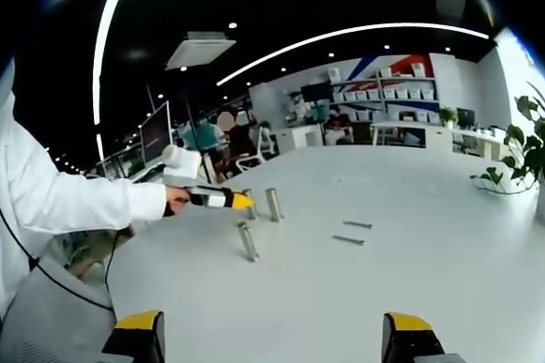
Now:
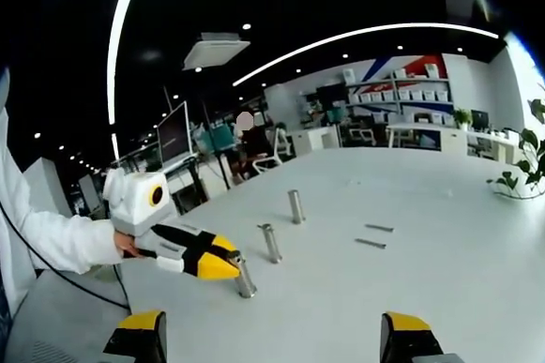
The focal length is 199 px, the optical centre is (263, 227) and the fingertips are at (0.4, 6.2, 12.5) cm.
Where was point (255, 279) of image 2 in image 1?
[233, 278]
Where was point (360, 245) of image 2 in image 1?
[338, 242]
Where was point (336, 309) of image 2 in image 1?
[314, 306]
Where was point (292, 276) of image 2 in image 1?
[269, 274]
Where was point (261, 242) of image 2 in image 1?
[237, 240]
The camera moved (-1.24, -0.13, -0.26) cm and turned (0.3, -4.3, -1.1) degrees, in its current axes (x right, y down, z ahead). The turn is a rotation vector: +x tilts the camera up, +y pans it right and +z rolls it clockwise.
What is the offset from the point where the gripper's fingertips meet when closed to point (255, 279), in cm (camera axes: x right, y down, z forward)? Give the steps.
Same point in image 1: (233, 278)
Lens distortion: small
With the camera's turn undone = (233, 278) rotated by (-0.3, 4.3, 1.1) degrees = (247, 278)
Parallax in x = 247 - 255 = -8 px, too small to triangulate
Estimated depth ~ 28.1 cm
Right of the camera ~ -1.1 cm
Down from the camera ~ 7.6 cm
Offset = (right, down, depth) - fingertips = (-1.1, 7.6, 28.1) - (0.4, 6.2, 12.5) = (-1.5, 1.4, 15.6) cm
Between the fingers? no
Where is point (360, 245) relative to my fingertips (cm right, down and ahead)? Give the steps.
Same point in image 1: (338, 242)
Lens distortion: small
With the camera's turn undone = (338, 242) rotated by (-0.3, 4.3, 1.1) degrees = (355, 245)
Parallax in x = 355 - 360 = -5 px, too small to triangulate
Estimated depth ~ 28.0 cm
Right of the camera ~ 14.9 cm
Down from the camera ~ 2.7 cm
Offset = (right, down, depth) - fingertips = (14.9, 2.7, 28.0) - (0.4, 6.2, 12.5) = (14.5, -3.5, 15.5) cm
Between the fingers? no
